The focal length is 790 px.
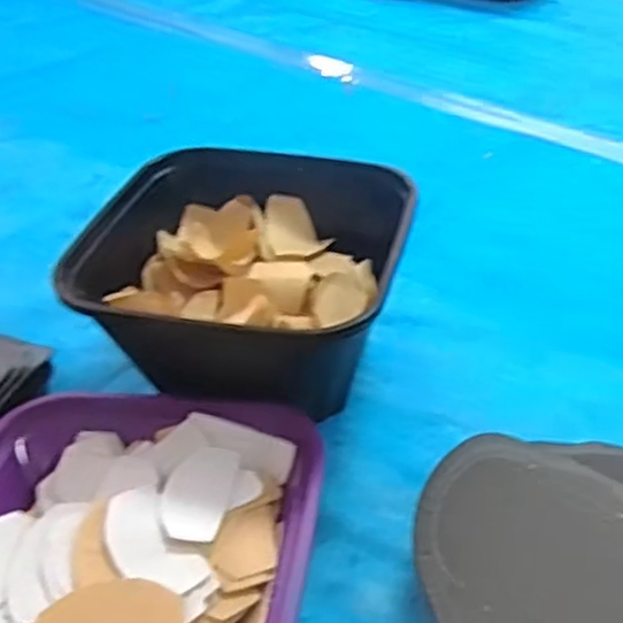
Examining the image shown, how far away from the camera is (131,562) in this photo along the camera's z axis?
0.385 m

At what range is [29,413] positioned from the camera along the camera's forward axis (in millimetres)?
461

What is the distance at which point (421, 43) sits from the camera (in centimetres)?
100.4

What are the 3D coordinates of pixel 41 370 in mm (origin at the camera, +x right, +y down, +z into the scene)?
(-163, 38, 511)

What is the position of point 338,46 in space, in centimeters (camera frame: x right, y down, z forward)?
(3.7, -32.4, 100.0)

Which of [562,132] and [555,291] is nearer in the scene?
[555,291]

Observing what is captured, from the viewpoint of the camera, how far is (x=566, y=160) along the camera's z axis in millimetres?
738

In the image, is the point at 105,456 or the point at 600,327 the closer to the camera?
the point at 105,456

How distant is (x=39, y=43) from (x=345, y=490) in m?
0.808

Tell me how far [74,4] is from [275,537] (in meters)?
0.959

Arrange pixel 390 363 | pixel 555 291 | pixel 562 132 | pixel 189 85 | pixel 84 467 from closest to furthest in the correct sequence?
pixel 84 467 → pixel 390 363 → pixel 555 291 → pixel 562 132 → pixel 189 85

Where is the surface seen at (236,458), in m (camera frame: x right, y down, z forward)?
(-0.040, 0.081, 0.437)

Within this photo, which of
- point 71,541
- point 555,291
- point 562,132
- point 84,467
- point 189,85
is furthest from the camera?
point 189,85

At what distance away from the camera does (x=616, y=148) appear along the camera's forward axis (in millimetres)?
759

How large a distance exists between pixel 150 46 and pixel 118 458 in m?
0.674

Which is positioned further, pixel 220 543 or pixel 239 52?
pixel 239 52

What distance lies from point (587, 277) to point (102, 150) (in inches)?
18.73

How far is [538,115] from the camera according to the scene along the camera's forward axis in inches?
32.38

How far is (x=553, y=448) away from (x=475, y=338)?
0.131 metres

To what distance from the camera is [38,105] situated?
885 mm

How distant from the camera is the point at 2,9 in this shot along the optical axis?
1.163m

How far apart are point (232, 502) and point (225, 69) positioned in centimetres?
63.3

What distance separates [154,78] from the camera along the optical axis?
0.909m
